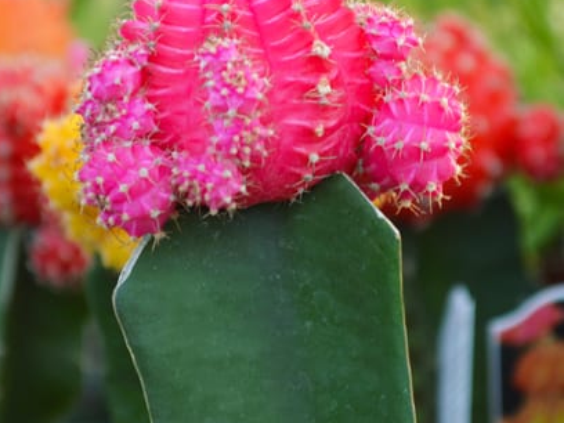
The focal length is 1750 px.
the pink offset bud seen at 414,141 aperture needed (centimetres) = 1.2
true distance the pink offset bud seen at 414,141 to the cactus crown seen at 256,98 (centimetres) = 2.1
